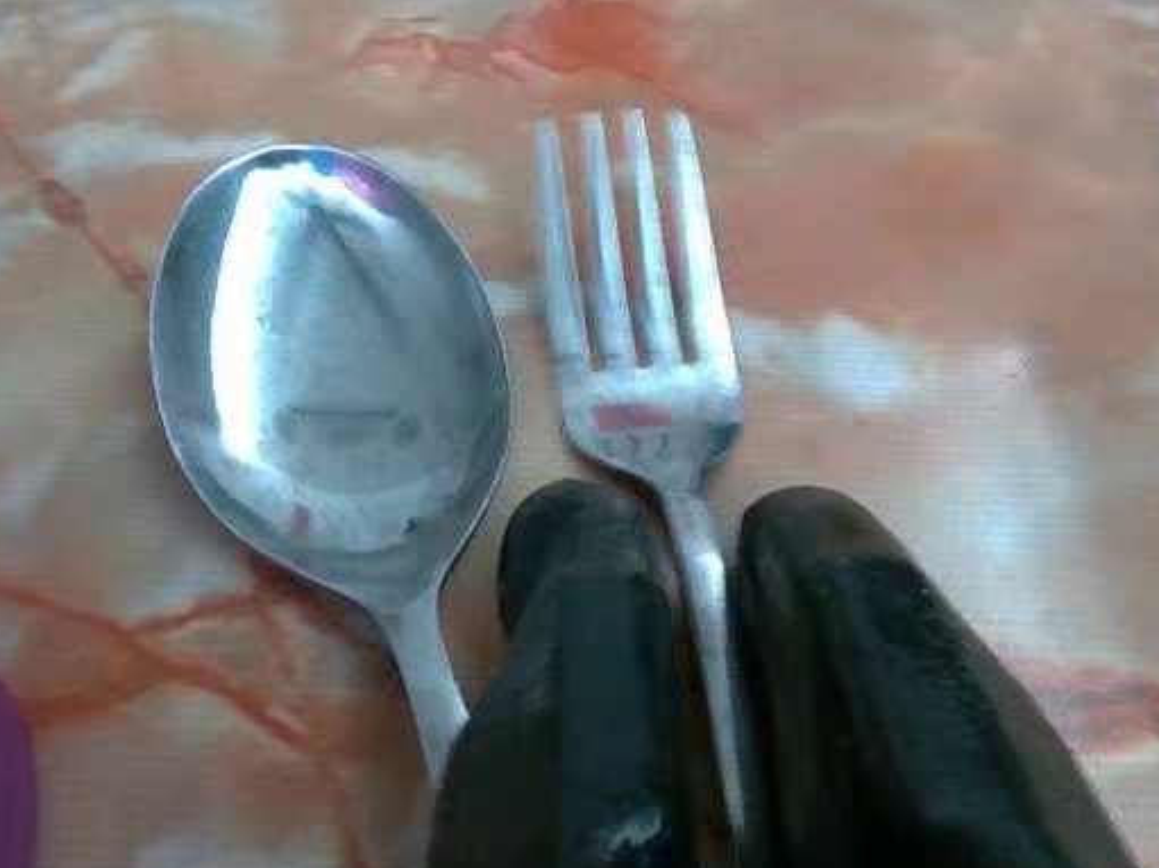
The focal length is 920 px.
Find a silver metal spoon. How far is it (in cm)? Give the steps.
Location: (327, 356)
Edges: (247, 543), (501, 338)
Size in the image = sqrt((501 - 247)**2 + (543 - 338)**2) = 326 px
Actual size ~ 4.0 cm
Depth = focal length * actual size / size in the image = 920 * 4.0 / 326 = 11.3 cm
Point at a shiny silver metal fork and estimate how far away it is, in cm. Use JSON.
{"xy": [656, 409], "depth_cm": 11.4}
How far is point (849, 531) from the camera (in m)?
0.10
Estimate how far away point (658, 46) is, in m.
0.16
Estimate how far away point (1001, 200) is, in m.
0.14
